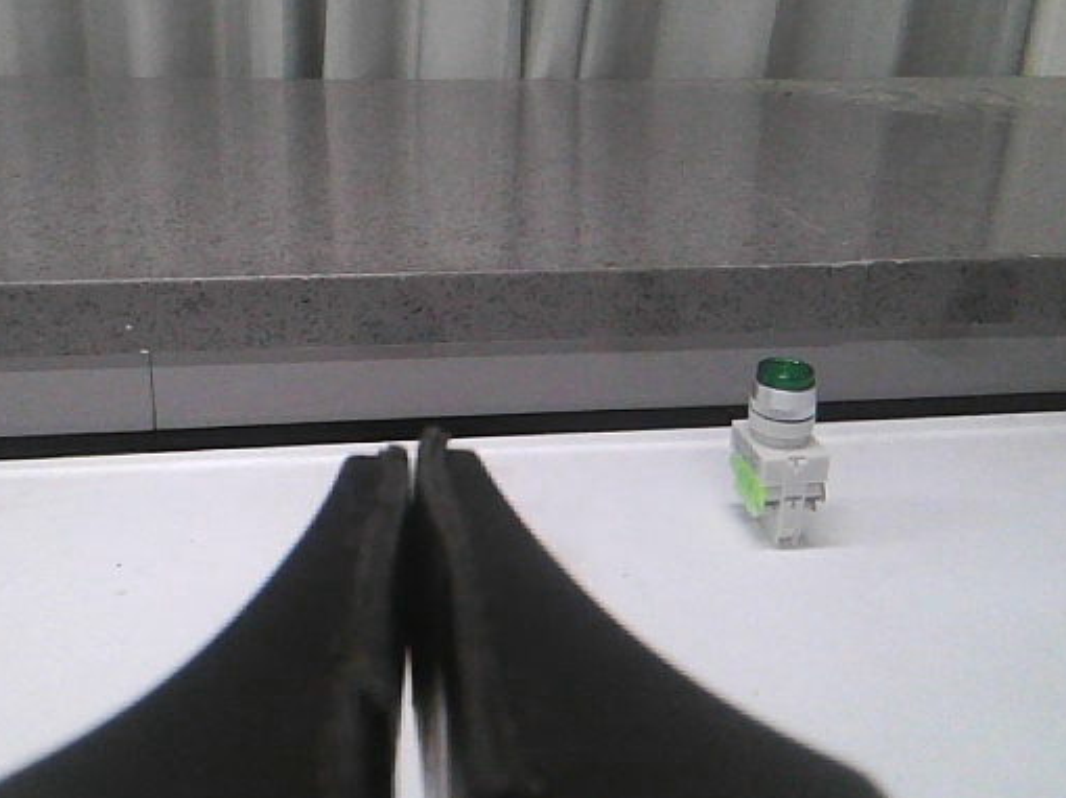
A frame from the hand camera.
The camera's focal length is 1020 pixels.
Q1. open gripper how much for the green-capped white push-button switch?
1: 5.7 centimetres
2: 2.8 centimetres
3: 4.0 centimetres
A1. 3

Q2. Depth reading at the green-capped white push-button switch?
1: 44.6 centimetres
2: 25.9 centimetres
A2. 1

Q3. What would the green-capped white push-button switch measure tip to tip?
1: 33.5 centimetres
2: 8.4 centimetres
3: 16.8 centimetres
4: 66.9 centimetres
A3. 2

